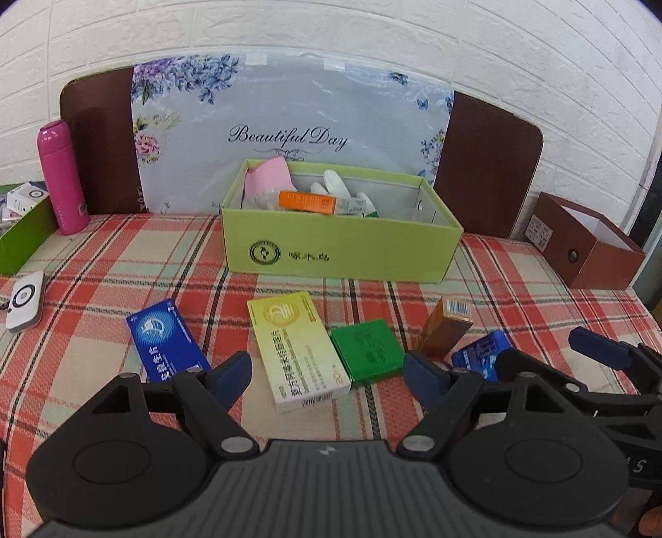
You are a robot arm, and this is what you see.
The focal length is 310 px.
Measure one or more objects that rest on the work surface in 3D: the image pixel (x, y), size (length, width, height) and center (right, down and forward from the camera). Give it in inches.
brown box: [451, 318]; [1.4, 0.7, 3.0]; [4.0, 2.5, 10.7] in

